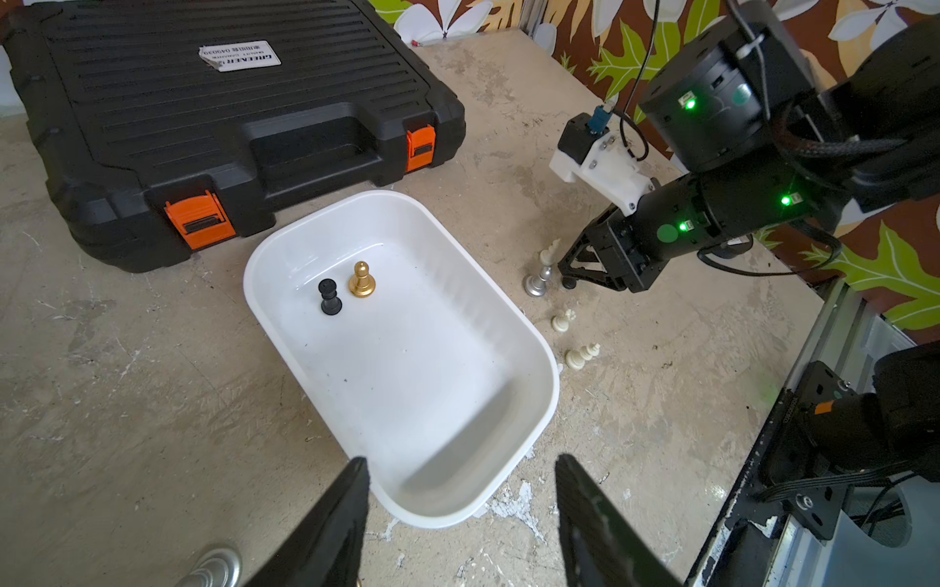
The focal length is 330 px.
In the pointing direction, the distance still to close between the jaws and the gold pawn is 0.22 m.
The lateral correction needed for the gold pawn is to the left.
